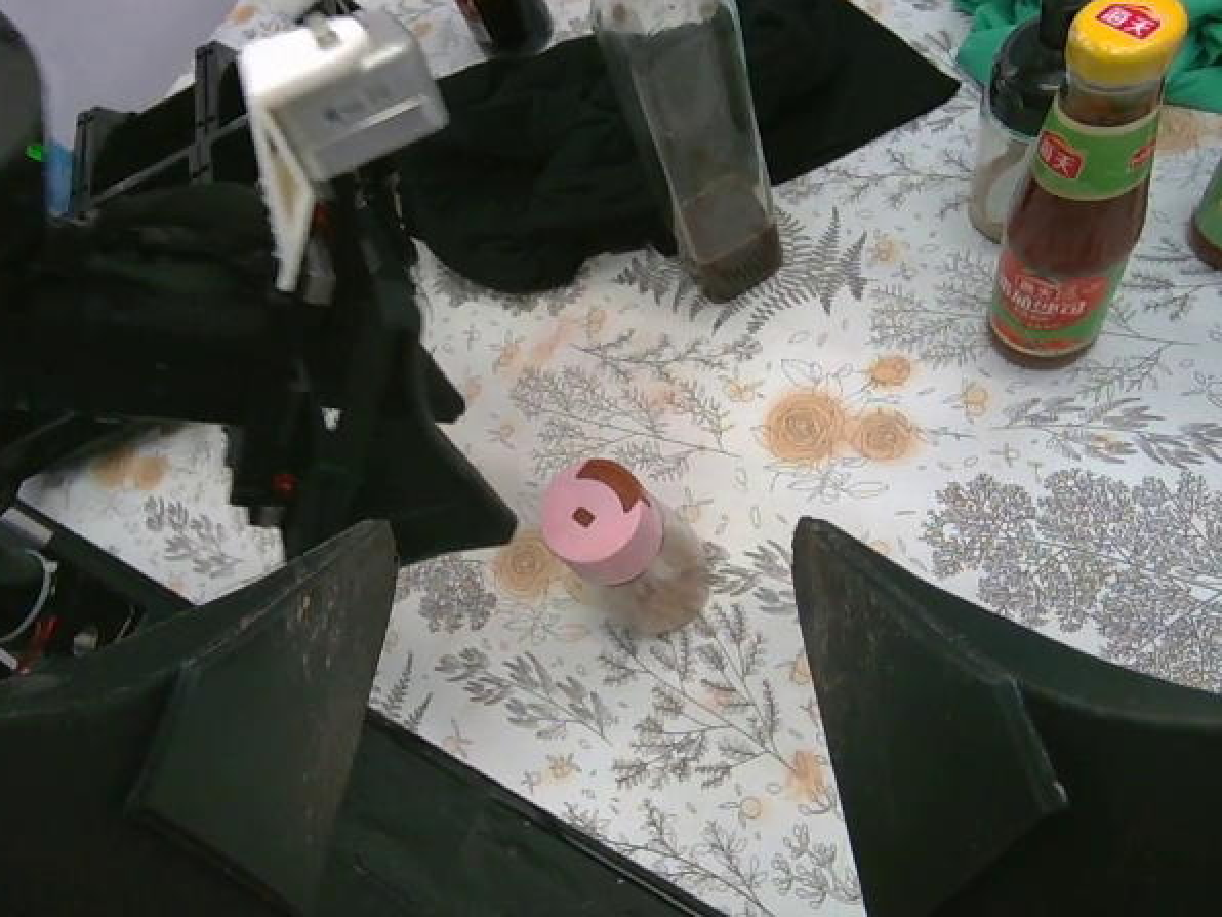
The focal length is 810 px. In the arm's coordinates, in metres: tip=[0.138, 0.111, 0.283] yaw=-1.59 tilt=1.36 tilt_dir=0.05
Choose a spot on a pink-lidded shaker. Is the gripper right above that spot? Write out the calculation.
Pink-lidded shaker: pixel (642, 563)
Spot straight below the gripper: (783, 725)
Gap right in the picture ≈ -0.043 m
Gap up in the picture ≈ 0.057 m
Picture right, in the arm's axes = (cos(yaw), sin(yaw)) = (cos(-1.59), sin(-1.59)) = (-0.019, -1.000)
Picture up, in the arm's axes = (-sin(yaw), cos(yaw)) = (1.000, -0.019)
Move = gap right * picture right + gap up * picture up = -0.043 * (-0.019, -1.000) + 0.057 * (1.000, -0.019) = (0.058, 0.042) m
New position = tip + move = (0.138, 0.111) + (0.058, 0.042) = (0.196, 0.153) m
Length of the move = sqrt(0.058^2 + 0.042^2) = 0.072 m
Lined up (within 0.02 m)? 0.072 >= 0.02, so no
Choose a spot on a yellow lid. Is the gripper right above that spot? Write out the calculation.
Yellow lid: pixel (1124, 40)
Spot straight below the gripper: (783, 725)
Gap right in the picture ≈ 0.153 m
Gap up in the picture ≈ 0.180 m
Picture right, in the arm's axes = (cos(yaw), sin(yaw)) = (cos(-1.59), sin(-1.59)) = (-0.019, -1.000)
Picture up, in the arm's axes = (-sin(yaw), cos(yaw)) = (1.000, -0.019)
Move = gap right * picture right + gap up * picture up = 0.153 * (-0.019, -1.000) + 0.180 * (1.000, -0.019) = (0.177, -0.156) m
New position = tip + move = (0.138, 0.111) + (0.177, -0.156) = (0.315, -0.045) m
Length of the move = sqrt(0.177^2 + (-0.156)^2) = 0.236 m
Lined up (within 0.02 m)? 0.236 >= 0.02, so no
